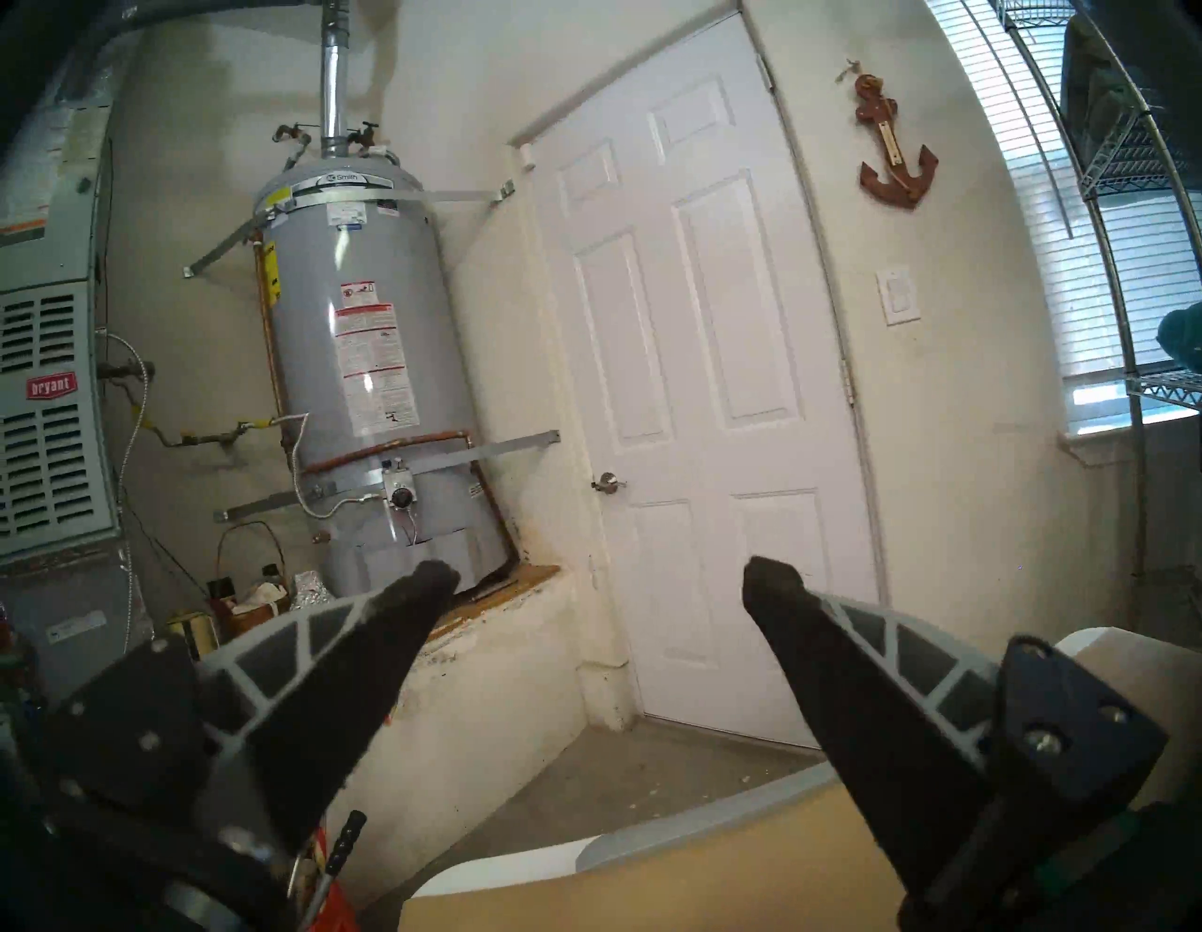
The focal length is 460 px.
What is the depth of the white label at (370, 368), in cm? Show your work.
Real span ≈ 18.8 cm
Edge pixels: (342, 375), (404, 361)
Span in pixels = √((404 - 342)² + (375 - 361)²) = 64 px
Distance = focal length · real span / span in pixels = 460 · 18.8 / 64 = 135.1 cm
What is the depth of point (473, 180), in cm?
158.5
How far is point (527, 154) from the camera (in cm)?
145.0
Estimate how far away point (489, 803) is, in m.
1.253
